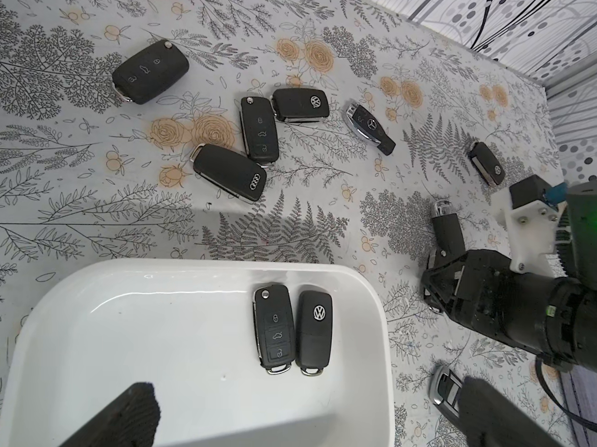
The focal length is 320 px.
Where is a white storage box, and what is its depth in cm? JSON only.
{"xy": [51, 321], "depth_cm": 18.4}
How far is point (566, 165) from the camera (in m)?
0.649
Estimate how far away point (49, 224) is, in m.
0.237
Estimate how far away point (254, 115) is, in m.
0.315
